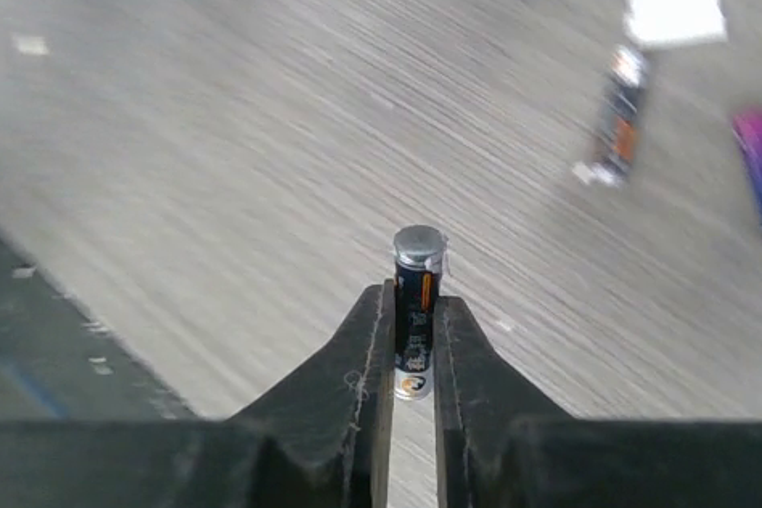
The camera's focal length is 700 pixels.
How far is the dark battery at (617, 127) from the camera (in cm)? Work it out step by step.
Physical size ≈ 4.3 cm
Edge pixels: (598, 181), (643, 56)
Apparent size = sqrt((643 - 598)^2 + (181 - 56)^2) = 133 px
Depth = focal length * physical size / apparent size = 700 * 4.3 / 133 = 22.6 cm
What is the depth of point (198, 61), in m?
0.30
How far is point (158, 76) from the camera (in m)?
0.31
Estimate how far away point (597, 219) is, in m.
0.24
